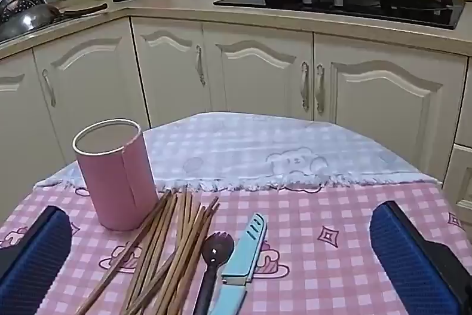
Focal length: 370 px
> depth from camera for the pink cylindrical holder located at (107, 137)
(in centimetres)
42.7 centimetres
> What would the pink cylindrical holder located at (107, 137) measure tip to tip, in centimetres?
13.3 centimetres
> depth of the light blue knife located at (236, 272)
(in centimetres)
33.3 centimetres
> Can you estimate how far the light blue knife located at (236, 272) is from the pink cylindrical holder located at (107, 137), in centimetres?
21.8 centimetres
